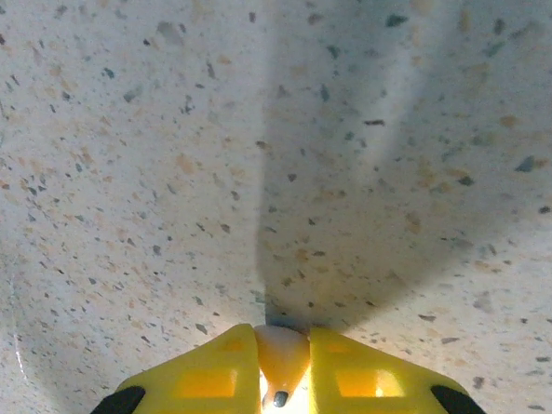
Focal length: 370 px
### How distant is the whitish earbud located at (281, 351) from point (40, 246)? Roughly is fine.
0.08 meters

### Is the whitish earbud located at (281, 351) in excess of 0.2 meters from the lens? Reply YES or NO.
NO

### What distance is there between point (39, 273) and point (484, 357)? Roughly is fine.
0.14 meters

### Which is nearer in depth, point (40, 246) or point (348, 247)?
point (348, 247)

### please estimate depth for point (104, 249)
Roughly is fine.
0.10 meters

### the depth at point (34, 176)? Roughly is fine.
0.10 meters

### How far into the scene is point (39, 273), counting from the camera? Roughly is fine.
0.12 meters

### Can you measure point (104, 249) to point (415, 315)? Roughly is fine.
0.08 meters

